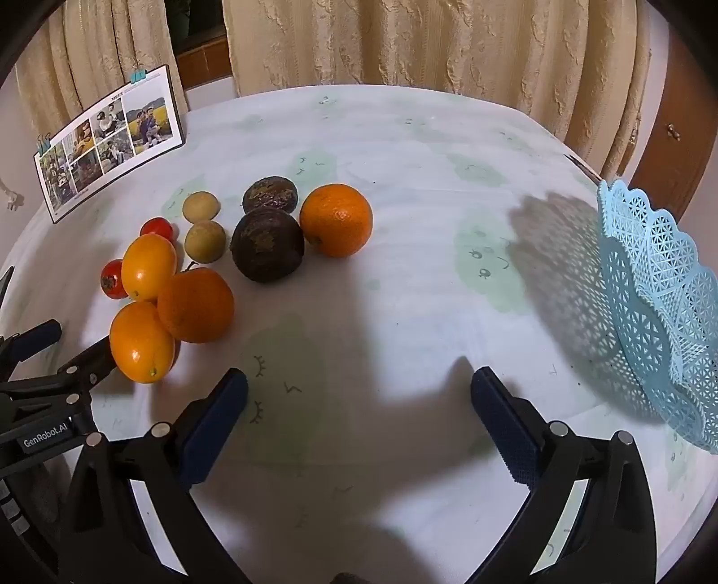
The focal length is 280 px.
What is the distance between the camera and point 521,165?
0.756ft

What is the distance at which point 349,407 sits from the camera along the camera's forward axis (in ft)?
0.35

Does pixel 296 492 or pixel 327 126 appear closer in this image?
pixel 296 492

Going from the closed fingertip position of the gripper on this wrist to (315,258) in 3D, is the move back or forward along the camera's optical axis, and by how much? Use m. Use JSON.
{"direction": "forward", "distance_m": 0.024}

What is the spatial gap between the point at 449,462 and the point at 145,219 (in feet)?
0.95

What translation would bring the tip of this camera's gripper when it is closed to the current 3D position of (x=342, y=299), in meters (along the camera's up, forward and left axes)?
(0.034, 0.008, 0.008)

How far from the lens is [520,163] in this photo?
0.23m

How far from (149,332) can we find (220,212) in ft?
0.39

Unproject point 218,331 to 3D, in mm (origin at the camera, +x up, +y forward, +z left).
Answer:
(-17, 112, 61)

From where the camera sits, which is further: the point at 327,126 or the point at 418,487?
the point at 327,126

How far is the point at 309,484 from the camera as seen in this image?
3.43 inches

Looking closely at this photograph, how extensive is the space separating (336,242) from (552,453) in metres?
0.13

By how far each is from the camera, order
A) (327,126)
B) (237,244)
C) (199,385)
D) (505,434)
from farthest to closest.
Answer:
(327,126)
(237,244)
(199,385)
(505,434)

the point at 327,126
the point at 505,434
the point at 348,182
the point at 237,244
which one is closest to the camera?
the point at 505,434

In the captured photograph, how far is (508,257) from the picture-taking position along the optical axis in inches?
5.98

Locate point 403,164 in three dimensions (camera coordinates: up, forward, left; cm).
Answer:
(11.2, 21.8, -4.1)

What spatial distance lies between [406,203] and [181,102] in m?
0.72

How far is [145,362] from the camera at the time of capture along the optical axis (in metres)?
0.10

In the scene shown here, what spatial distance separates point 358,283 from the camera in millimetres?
143

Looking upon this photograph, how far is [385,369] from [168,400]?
108 mm

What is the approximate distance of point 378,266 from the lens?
14.9 cm

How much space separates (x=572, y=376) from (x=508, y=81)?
78.4 cm

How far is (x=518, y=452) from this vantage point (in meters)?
0.06

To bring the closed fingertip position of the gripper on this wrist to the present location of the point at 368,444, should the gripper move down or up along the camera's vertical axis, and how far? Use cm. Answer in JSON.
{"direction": "down", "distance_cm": 2.2}

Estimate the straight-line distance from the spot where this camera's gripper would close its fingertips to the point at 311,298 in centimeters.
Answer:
4.2

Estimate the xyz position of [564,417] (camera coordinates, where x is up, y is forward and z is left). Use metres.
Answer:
(-0.059, 0.094, -0.100)

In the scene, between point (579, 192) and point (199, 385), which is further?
point (579, 192)
